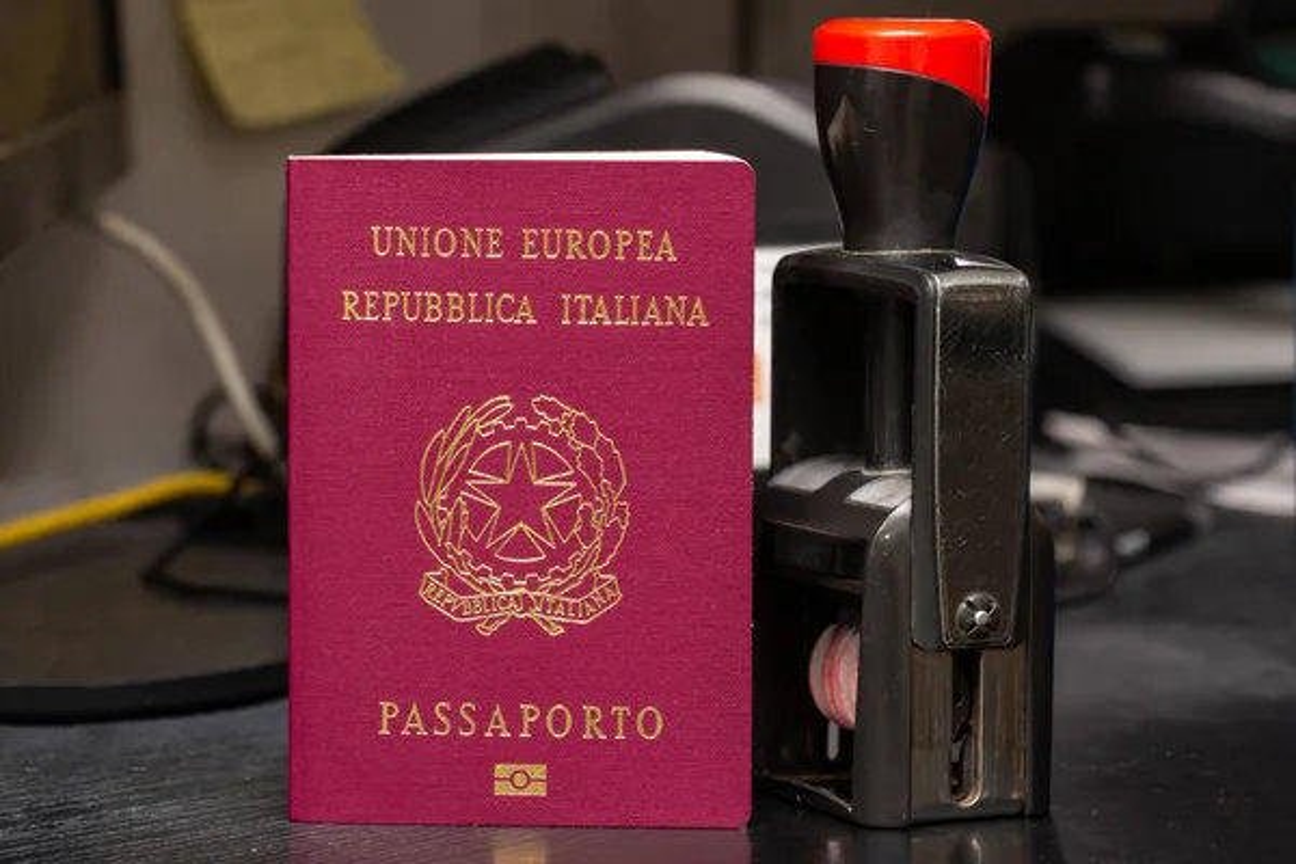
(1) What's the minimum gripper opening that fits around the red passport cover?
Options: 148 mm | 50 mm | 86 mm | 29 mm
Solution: 86 mm
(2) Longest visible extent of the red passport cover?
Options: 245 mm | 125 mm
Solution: 125 mm
